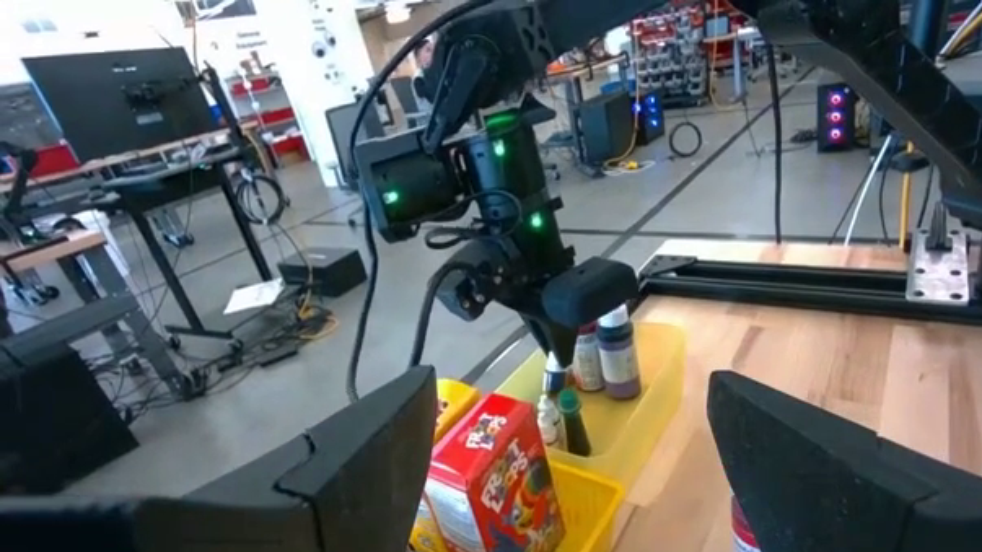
Input: If the tiny bottle at (588, 355) were moved to the opposite side of the gripper, would it then be to the right of the gripper from the camera's view?
[A] yes [B] no
Output: B
Input: If this image were spun half a turn, would the gripper appear left of the small bottle at (621, 368)?
[A] yes [B] no
Output: B
